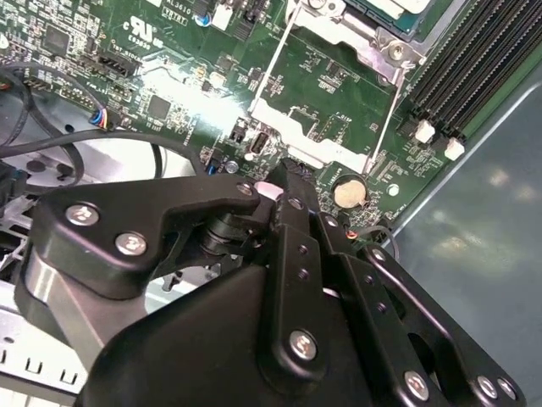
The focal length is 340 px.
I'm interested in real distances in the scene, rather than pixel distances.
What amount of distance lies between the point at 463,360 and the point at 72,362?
7.46 inches

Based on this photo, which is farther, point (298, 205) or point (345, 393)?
point (298, 205)

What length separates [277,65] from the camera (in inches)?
6.84

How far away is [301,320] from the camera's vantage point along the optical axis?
0.224 ft

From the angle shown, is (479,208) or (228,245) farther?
(479,208)

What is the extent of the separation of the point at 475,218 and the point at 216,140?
150 millimetres

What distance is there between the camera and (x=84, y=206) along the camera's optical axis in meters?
0.071

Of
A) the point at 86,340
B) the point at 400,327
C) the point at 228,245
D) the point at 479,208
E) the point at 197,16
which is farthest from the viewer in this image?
the point at 479,208

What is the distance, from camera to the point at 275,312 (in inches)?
2.65

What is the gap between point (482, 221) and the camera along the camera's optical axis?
0.178 metres

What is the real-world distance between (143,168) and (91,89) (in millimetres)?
57

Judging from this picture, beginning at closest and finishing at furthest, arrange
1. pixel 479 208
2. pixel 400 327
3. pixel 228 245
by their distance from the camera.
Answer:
pixel 400 327, pixel 228 245, pixel 479 208

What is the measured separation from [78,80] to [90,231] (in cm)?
15.2

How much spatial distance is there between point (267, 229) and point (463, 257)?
0.445 feet

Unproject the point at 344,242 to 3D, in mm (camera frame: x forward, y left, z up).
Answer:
(119, -26, -14)

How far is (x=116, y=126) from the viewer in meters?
0.194

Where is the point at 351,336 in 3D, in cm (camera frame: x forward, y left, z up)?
(8.1, -2.0, -3.3)

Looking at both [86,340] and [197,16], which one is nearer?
[86,340]

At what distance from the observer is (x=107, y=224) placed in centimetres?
7.0

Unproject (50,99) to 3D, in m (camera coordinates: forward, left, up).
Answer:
(0.200, 0.132, 0.061)

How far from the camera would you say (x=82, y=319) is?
0.203ft

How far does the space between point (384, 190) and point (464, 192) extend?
0.147 feet

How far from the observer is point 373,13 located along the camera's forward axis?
154mm
